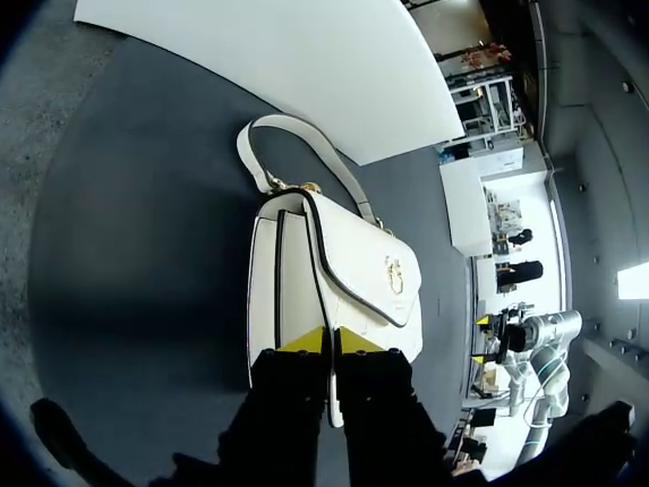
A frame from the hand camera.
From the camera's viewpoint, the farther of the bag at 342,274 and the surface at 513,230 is the surface at 513,230.
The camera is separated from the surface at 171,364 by 0.112 meters.
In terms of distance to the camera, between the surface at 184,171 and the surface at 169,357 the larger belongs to the surface at 184,171.
